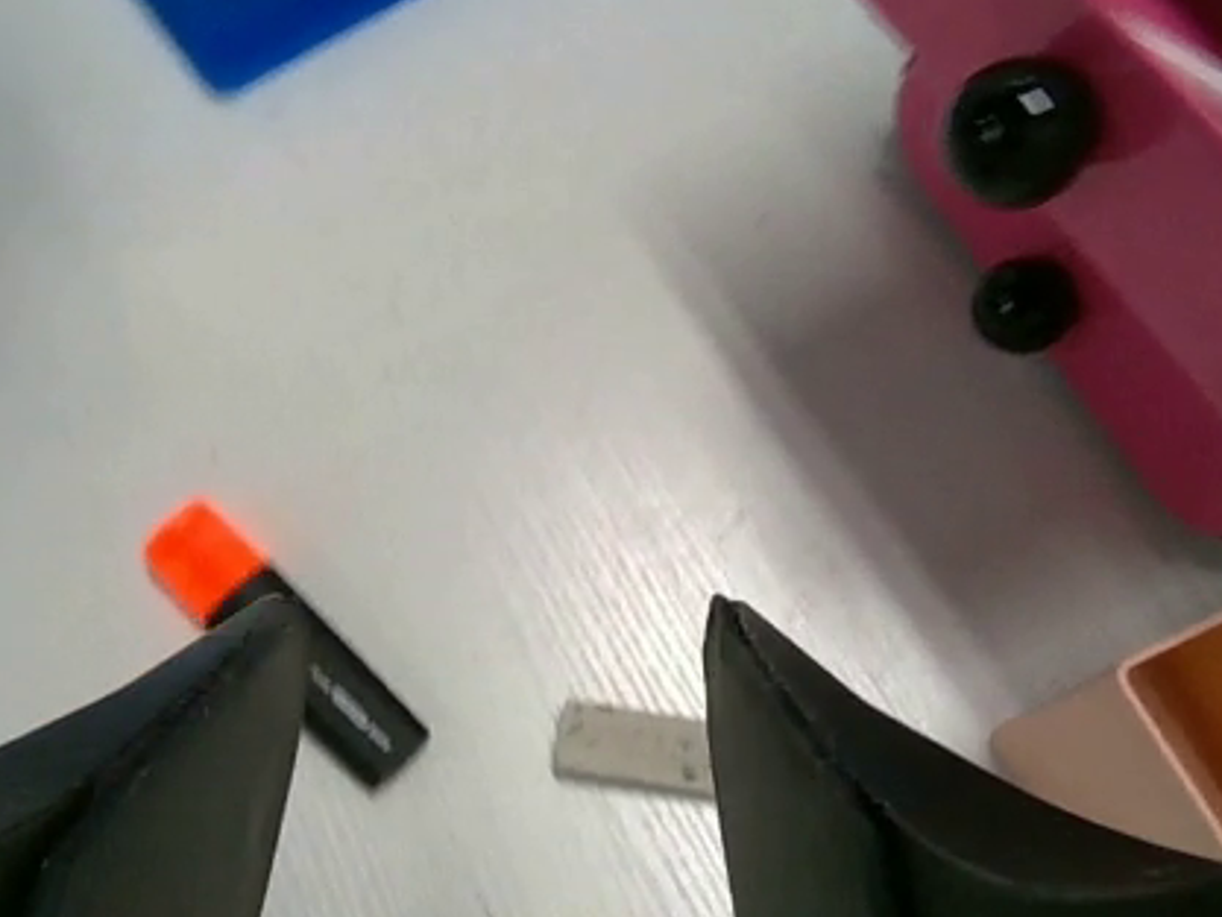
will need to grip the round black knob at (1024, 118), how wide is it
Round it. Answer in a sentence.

It's about 3 cm across.

